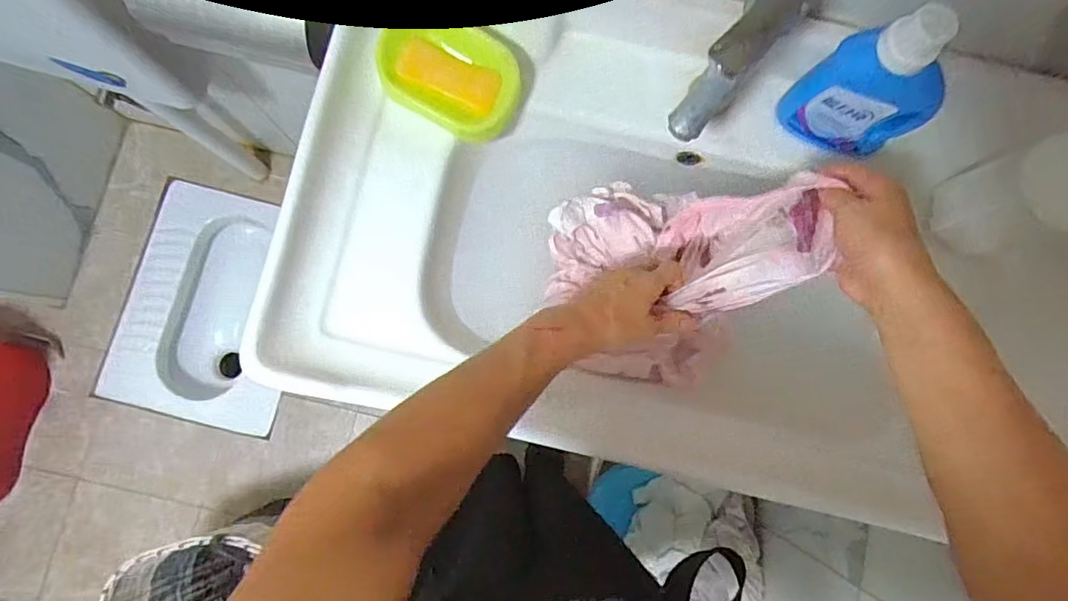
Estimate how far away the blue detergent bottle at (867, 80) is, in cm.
51.0
